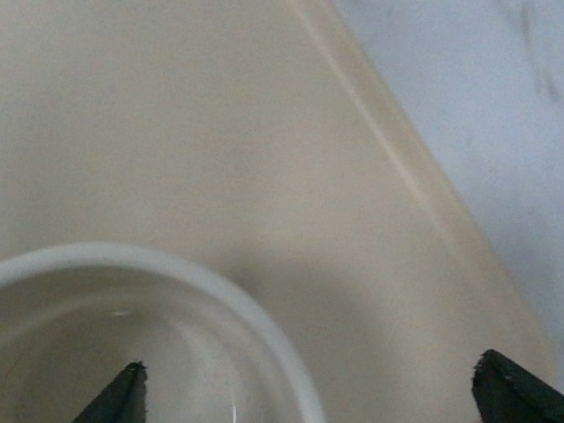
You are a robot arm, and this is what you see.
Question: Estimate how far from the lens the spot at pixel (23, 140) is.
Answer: 19.4 centimetres

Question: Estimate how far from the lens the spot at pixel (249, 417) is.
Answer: 18.4 centimetres

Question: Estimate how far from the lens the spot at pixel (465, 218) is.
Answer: 21.9 centimetres

